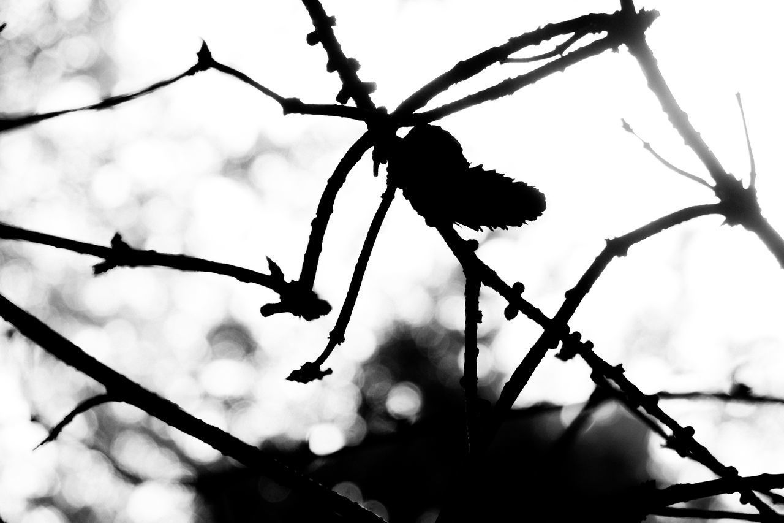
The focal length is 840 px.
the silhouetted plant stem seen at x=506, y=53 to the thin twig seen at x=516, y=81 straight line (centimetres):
0.9
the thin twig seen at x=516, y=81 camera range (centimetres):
22.0
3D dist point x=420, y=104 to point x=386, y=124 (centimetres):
1.1
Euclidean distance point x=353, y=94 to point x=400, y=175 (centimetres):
2.6
